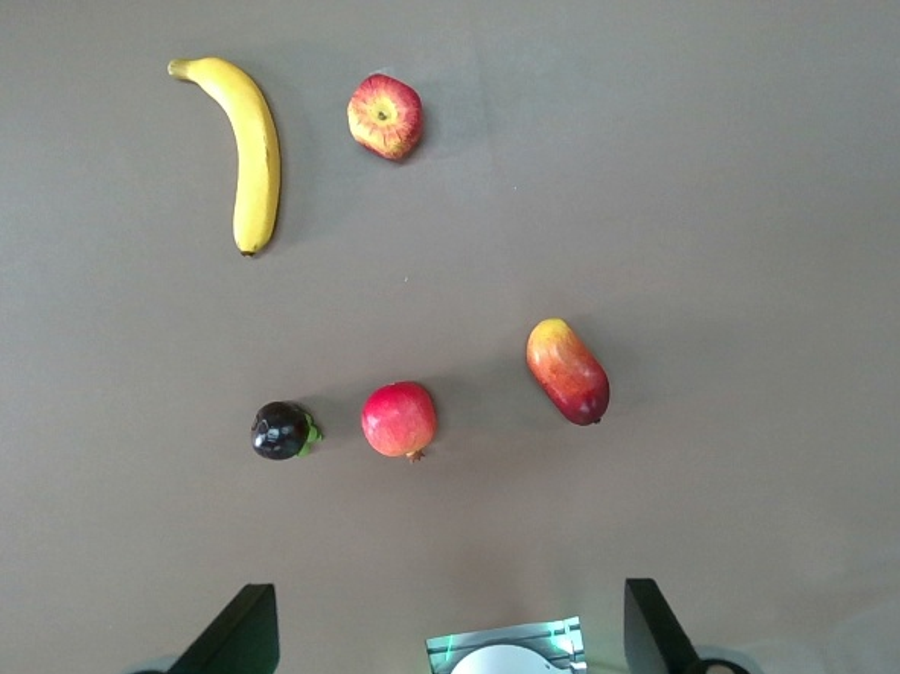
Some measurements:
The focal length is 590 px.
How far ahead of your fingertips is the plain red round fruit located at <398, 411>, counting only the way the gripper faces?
43.7 cm.
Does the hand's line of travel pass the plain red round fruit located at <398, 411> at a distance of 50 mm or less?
No.
